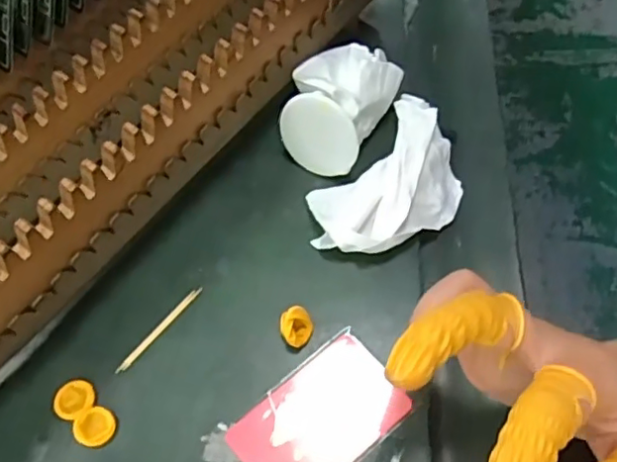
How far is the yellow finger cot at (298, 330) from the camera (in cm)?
33.3
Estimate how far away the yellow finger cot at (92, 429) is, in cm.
31.8
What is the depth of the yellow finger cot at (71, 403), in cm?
32.4
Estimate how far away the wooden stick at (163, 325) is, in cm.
34.0
